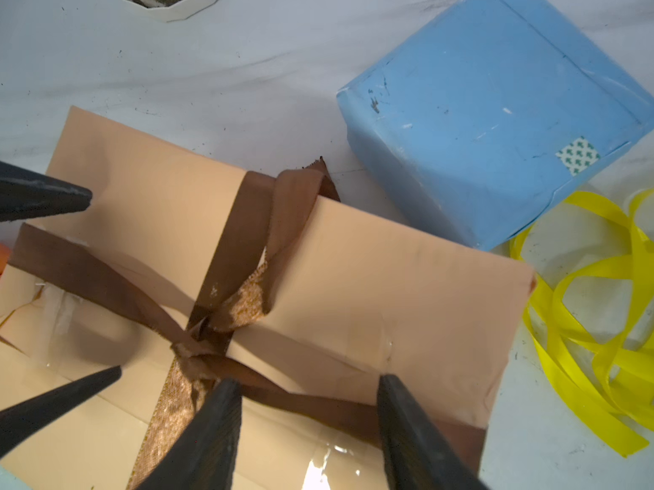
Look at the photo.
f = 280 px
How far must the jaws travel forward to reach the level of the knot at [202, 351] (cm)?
2.3 cm
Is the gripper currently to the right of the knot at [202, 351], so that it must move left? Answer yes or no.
yes
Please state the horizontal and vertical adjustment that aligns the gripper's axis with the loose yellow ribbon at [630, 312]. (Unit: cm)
right 21.3 cm, down 4.1 cm
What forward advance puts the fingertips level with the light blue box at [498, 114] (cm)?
12.3 cm
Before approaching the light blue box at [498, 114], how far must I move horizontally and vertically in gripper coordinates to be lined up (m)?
right 0.116 m, up 0.069 m
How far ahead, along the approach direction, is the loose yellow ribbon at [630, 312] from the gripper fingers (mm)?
84 mm
